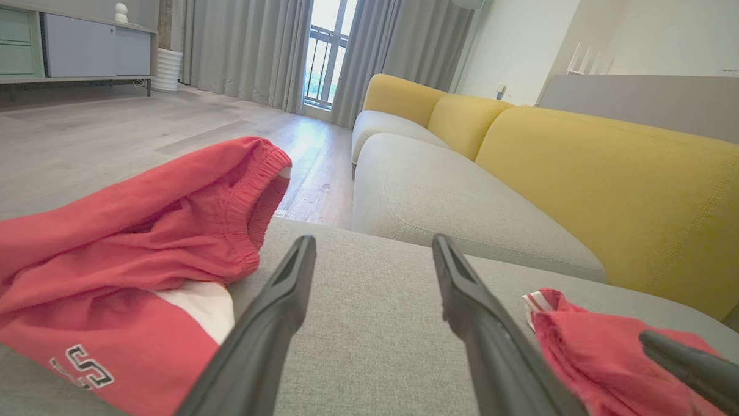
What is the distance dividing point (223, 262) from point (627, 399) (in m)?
0.30

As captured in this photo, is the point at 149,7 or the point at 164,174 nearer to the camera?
the point at 164,174

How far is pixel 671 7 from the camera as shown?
1289mm

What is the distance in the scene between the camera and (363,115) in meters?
2.38

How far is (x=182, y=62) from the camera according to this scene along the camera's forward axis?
125.89 inches

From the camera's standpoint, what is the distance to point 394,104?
104.64 inches

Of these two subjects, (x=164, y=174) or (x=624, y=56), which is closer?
(x=164, y=174)

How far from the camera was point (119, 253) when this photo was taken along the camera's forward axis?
0.18 metres

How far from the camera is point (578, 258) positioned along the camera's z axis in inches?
25.80

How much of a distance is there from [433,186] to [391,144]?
1.651 feet

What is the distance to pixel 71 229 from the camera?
0.18 meters

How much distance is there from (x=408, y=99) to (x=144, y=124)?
1.94m

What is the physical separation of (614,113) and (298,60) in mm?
2995

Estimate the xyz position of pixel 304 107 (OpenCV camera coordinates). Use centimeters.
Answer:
(-75.0, -116.6, 350.8)

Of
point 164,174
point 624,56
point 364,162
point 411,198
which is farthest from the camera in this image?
point 624,56

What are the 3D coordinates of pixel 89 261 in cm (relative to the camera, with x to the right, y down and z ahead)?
(-17.2, 3.3, 17.7)

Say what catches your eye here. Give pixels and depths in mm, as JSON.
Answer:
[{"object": "grey seat", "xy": [446, 200], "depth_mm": 690}]

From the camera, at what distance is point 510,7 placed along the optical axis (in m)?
2.35
